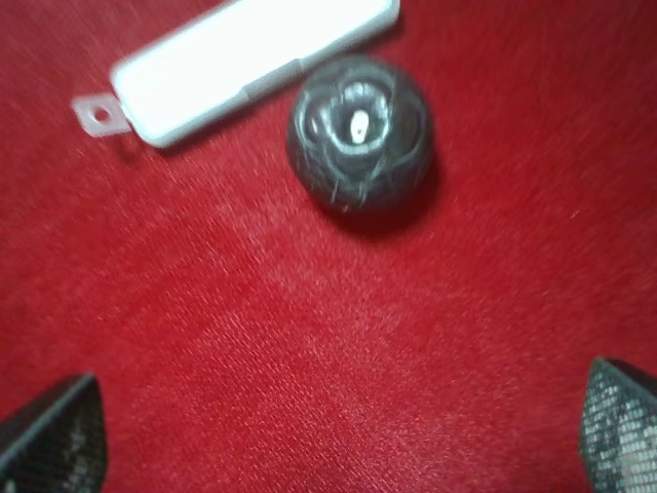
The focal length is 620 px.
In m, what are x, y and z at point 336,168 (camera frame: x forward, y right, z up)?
(0.223, 0.002, 0.028)

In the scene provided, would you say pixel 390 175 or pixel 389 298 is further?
pixel 389 298

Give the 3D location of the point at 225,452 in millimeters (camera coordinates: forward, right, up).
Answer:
(275, -46, -90)

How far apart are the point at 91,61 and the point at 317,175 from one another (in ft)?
0.41

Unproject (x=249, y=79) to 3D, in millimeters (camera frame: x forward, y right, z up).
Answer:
(262, -34, 70)

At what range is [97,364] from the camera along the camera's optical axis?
0.28 metres

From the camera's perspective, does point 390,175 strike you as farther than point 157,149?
No

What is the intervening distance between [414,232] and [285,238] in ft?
0.18

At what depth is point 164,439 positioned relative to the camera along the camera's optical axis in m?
0.28

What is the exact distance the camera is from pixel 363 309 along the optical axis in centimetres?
27.1

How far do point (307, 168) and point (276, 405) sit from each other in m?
0.11

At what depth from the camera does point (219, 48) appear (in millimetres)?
261

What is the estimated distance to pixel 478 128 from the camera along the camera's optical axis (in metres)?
0.27

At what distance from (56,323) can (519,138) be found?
0.22m

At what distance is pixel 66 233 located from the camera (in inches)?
11.07

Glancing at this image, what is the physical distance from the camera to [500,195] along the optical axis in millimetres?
268

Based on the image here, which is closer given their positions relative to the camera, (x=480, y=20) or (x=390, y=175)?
(x=390, y=175)

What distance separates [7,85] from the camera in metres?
0.28

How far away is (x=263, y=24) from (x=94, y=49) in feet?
0.26

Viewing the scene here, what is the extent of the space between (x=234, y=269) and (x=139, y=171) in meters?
0.06

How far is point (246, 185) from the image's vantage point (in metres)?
0.28
